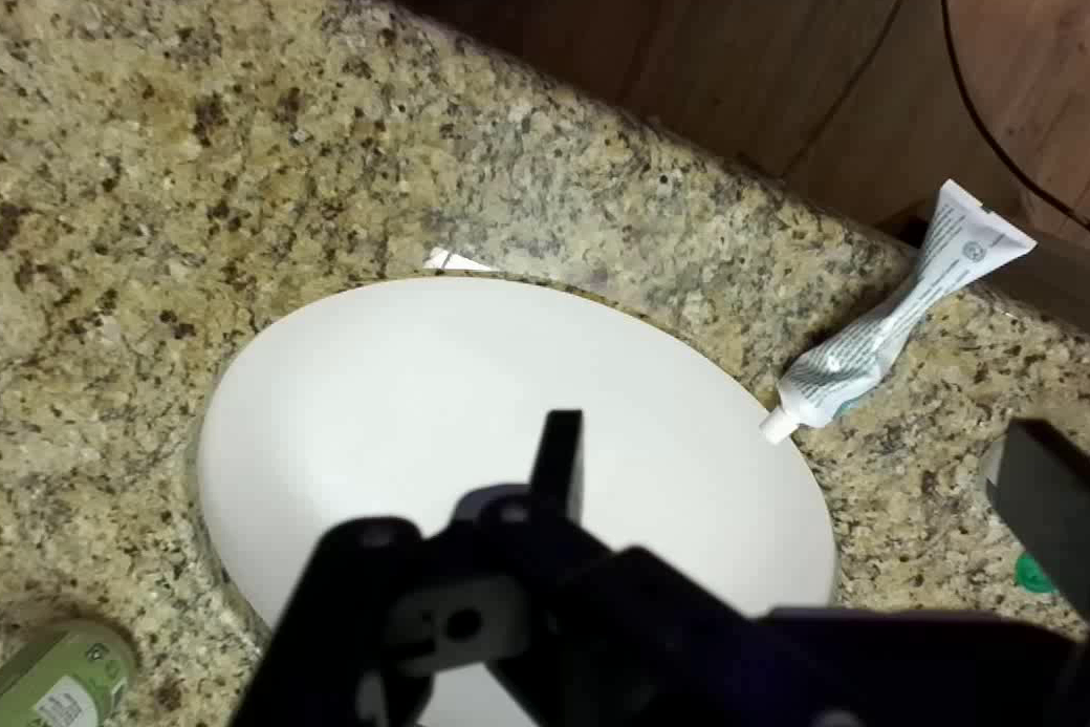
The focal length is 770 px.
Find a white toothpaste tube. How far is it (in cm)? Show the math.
Pixel: (877, 333)
Edges: (766, 438), (992, 212)
Apparent size = √((992 − 766)² + (438 − 212)²) = 320 px
Actual size ≈ 16.9 cm
Depth = focal length × actual size / apparent size = 770 × 16.9 / 320 = 40.7 cm
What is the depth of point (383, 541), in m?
0.103
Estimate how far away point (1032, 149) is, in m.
1.171
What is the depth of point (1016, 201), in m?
1.213
